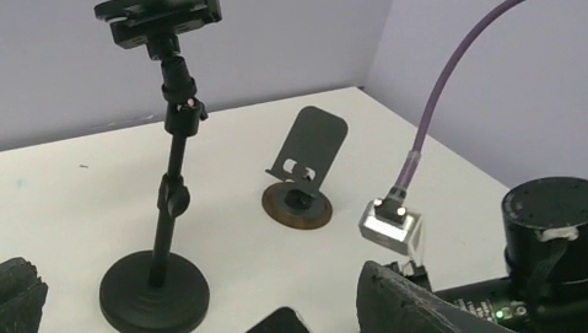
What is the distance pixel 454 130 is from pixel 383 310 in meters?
0.89

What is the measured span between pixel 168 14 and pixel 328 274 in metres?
0.35

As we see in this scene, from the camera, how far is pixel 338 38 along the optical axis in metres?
0.98

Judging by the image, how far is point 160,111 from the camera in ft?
2.70

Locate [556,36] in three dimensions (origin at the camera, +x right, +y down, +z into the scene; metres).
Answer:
(0.363, -0.180, 0.825)

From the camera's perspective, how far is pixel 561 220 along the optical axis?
1.070 ft

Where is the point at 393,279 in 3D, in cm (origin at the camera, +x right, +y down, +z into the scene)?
(2.2, 2.6, 12.5)

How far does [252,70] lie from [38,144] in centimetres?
36.8

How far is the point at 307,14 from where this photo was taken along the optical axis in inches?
35.69

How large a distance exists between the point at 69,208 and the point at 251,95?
0.41 m

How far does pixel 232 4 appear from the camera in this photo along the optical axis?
80.3cm

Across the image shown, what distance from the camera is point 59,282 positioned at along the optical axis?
1.681 ft

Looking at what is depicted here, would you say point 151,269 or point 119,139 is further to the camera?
point 119,139

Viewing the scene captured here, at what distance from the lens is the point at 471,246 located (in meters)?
0.72

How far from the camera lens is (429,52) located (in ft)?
3.23

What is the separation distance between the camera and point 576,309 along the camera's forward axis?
346 millimetres

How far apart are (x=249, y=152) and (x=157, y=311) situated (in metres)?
0.34

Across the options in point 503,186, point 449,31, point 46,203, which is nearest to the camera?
point 46,203

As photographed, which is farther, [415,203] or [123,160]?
[415,203]

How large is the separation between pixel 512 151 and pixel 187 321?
2.038 feet

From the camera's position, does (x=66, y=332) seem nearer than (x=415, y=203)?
Yes

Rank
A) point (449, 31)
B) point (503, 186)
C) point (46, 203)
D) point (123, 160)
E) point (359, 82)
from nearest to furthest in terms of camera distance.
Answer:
point (46, 203) < point (123, 160) < point (503, 186) < point (449, 31) < point (359, 82)

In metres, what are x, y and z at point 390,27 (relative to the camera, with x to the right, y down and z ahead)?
(0.172, -0.253, 1.037)
